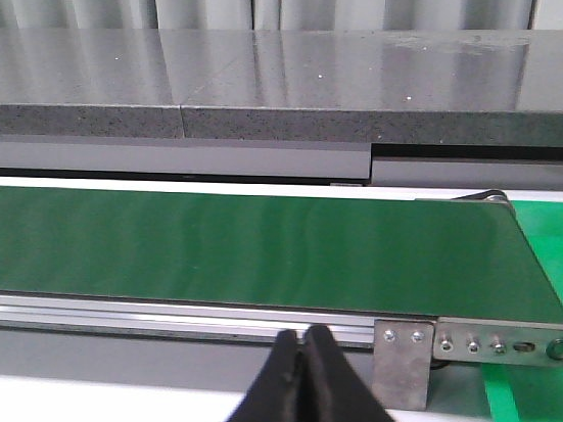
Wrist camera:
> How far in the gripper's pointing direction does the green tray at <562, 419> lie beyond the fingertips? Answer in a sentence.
The approach depth from the fingertips to the green tray at <562, 419> is about 15.0 centimeters.
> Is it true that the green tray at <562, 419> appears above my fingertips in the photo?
No.
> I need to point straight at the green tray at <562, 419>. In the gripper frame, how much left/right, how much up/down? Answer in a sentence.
To line the gripper up with the green tray at <562, 419> in its own frame, it should move 15.5 centimeters to the right and 14.4 centimeters down.
